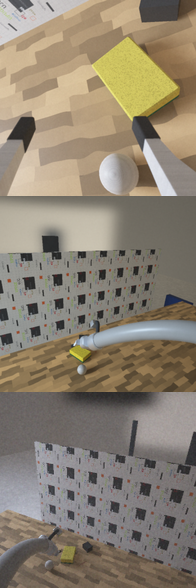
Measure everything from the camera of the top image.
Prompt: Measure the sponge at (x=135, y=79) to the ball at (x=118, y=174), straight line. Use centimeters.
Response: 10.1 cm

Prompt: Which is farther from the spot the photo was taken from, the ball at (x=118, y=174) or the block at (x=159, y=10)?
Response: the block

Prompt: Need depth of the point at (x=102, y=70) from the camera. Use centimeters.
Response: 22.2 cm

Prompt: Next, the distance between the point at (x=103, y=77) and the block at (x=159, y=10). Use centimeters.
Response: 10.9 cm

